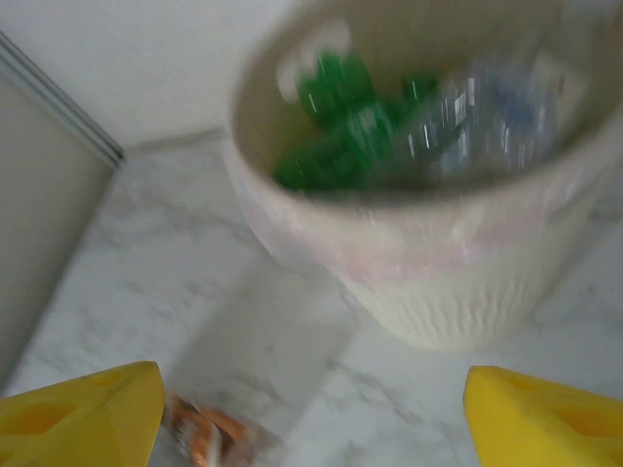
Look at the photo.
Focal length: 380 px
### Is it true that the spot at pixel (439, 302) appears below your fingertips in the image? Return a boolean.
False.

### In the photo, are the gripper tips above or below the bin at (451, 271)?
The gripper tips appear below the bin at (451, 271) in the photo.

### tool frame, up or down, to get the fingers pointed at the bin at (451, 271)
You'd move down.

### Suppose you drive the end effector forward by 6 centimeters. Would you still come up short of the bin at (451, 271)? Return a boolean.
true

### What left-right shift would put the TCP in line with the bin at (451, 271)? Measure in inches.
Just about 3.3 inches to the right.

